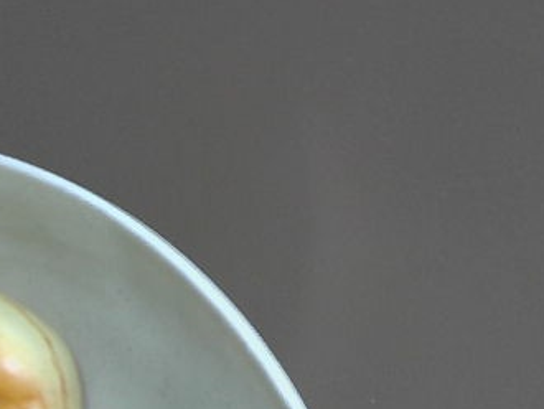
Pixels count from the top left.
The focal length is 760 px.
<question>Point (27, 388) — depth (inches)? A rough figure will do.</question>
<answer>That's 7 in.</answer>
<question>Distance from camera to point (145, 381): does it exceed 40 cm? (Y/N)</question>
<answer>N</answer>
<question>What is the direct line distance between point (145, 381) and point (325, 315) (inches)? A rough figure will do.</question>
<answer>About 4 in, straight-line.</answer>
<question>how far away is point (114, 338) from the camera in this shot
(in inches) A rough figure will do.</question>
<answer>Roughly 8 in from the viewpoint.</answer>
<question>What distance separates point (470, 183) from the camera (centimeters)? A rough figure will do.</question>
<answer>27 cm or so.</answer>
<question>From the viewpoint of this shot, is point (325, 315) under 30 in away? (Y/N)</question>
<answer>Y</answer>
